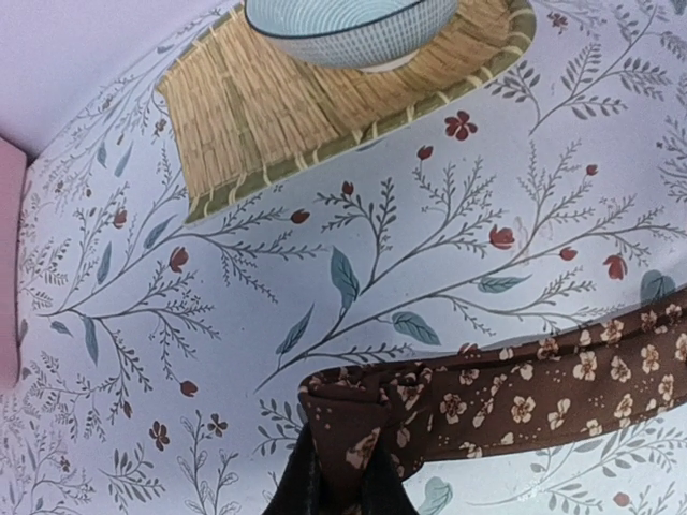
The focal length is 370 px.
The camera is separated from the spot at (57,459) by 20.2 centimetres.
Judging by eye, the spot at (651,344) is 11.1 centimetres from the camera.
Straight-line distance, the spot at (651,344) to the spot at (144,457): 27.1 centimetres.
